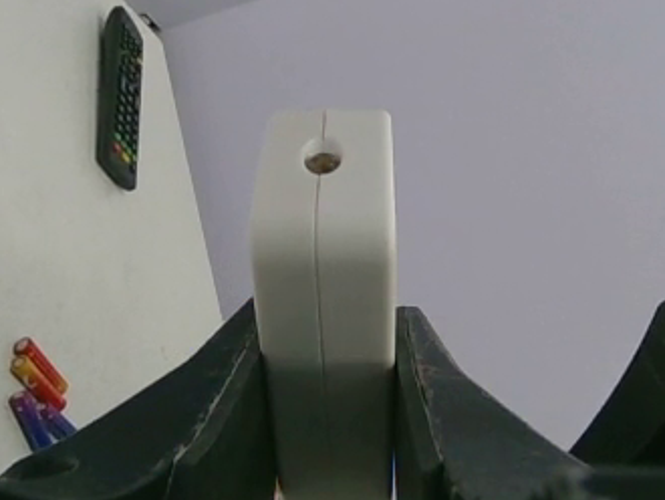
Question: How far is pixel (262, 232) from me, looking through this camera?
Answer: Pixel (262, 232) sits about 105 mm away.

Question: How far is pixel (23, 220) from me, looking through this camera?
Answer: Pixel (23, 220) sits about 499 mm away.

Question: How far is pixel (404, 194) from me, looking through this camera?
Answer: Pixel (404, 194) sits about 872 mm away.

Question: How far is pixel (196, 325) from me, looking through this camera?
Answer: Pixel (196, 325) sits about 770 mm away.

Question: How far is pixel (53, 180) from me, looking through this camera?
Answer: Pixel (53, 180) sits about 554 mm away.

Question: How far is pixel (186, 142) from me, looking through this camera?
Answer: Pixel (186, 142) sits about 937 mm away.

